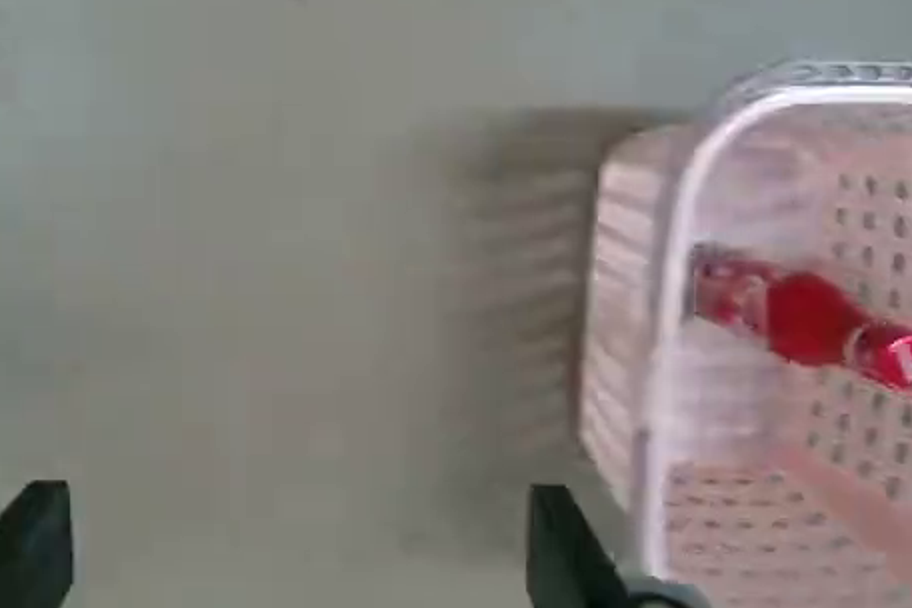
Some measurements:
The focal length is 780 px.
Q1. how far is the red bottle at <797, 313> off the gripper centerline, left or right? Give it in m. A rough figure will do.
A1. 0.24 m right

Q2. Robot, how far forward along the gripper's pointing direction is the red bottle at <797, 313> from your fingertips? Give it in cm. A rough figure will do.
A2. about 25 cm

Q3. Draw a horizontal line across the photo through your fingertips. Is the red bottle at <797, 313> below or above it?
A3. above

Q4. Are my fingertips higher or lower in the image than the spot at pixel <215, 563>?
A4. higher

